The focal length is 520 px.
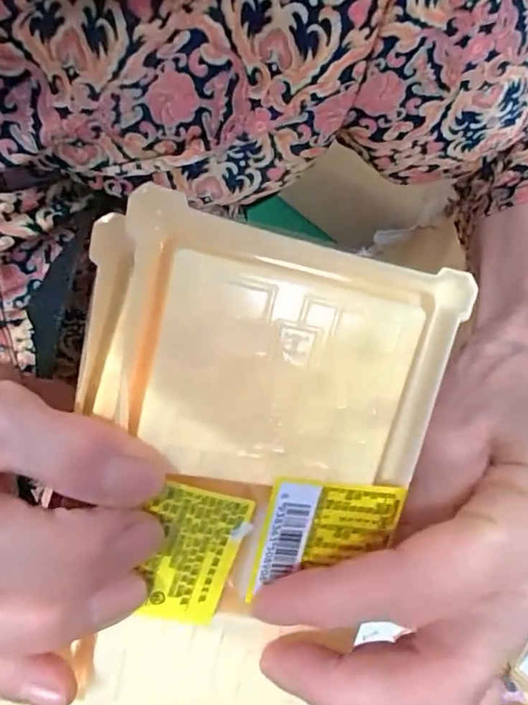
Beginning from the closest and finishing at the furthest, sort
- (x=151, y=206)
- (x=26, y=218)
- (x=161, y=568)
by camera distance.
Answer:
(x=151, y=206) < (x=161, y=568) < (x=26, y=218)

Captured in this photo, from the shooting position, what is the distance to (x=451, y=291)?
0.411 feet

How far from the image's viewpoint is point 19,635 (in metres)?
0.108

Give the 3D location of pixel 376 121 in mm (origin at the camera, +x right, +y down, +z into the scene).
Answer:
(47, -94, 214)

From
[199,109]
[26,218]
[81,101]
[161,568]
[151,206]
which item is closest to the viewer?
[151,206]

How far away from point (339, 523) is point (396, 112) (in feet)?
0.537

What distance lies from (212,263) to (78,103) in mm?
112

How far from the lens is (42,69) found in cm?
18.4

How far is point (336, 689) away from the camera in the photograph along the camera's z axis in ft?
0.392

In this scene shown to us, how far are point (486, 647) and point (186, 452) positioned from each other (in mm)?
84

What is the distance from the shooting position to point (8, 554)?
10.1 cm

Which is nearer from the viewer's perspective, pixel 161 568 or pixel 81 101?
pixel 161 568

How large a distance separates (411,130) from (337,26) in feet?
0.214

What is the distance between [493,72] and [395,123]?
40 mm

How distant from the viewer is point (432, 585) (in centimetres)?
11.0

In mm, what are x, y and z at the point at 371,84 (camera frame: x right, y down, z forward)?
(40, -99, 194)

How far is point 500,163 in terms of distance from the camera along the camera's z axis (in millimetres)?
260

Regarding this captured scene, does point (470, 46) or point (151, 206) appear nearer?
point (151, 206)

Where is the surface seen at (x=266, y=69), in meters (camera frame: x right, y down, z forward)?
(0.001, -0.098, 0.185)

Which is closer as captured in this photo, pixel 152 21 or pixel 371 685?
pixel 371 685

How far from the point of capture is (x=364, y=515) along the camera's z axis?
13.3 centimetres

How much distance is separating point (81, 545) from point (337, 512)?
6.2 centimetres

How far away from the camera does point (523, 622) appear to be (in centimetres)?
12.0
